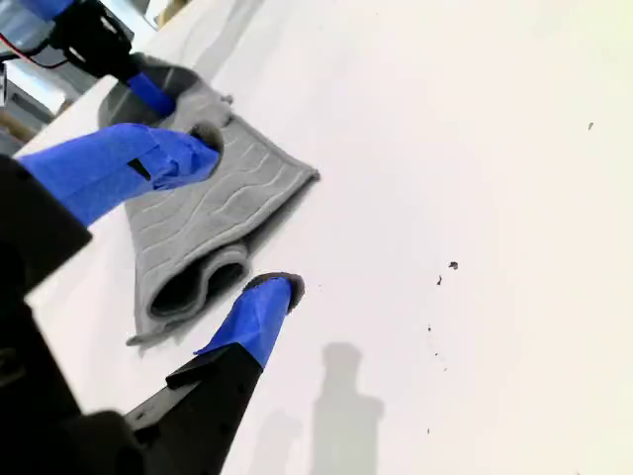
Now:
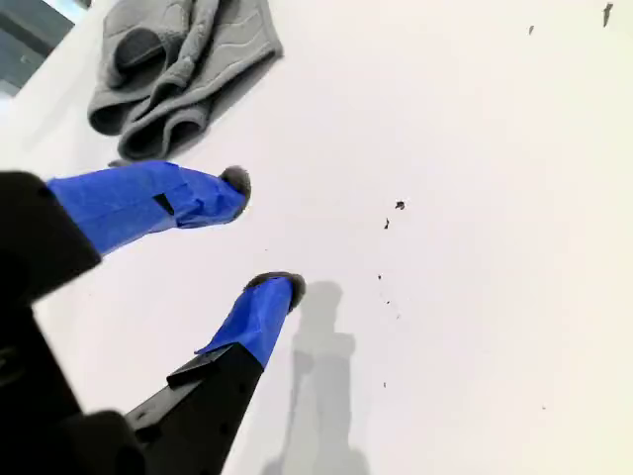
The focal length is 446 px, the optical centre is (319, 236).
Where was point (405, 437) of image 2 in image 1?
out of view
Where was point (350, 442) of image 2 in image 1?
out of view
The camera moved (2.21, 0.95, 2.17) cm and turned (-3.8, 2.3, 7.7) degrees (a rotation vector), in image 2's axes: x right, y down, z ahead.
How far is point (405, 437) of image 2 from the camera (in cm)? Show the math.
Match in image 1: out of view, so can't triangulate
Depth ~ 13.4 cm
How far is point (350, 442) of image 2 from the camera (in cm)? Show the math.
Match in image 1: out of view, so can't triangulate
Depth ~ 14.4 cm
